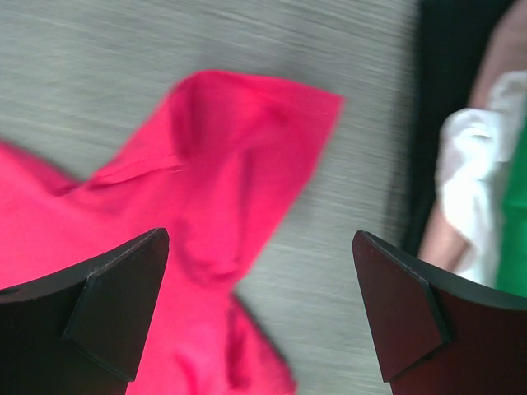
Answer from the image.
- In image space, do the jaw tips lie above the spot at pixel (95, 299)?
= yes
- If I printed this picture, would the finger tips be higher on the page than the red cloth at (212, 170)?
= no
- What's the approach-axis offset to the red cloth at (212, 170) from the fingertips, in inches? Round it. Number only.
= 3
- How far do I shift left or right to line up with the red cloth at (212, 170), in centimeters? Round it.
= left by 3
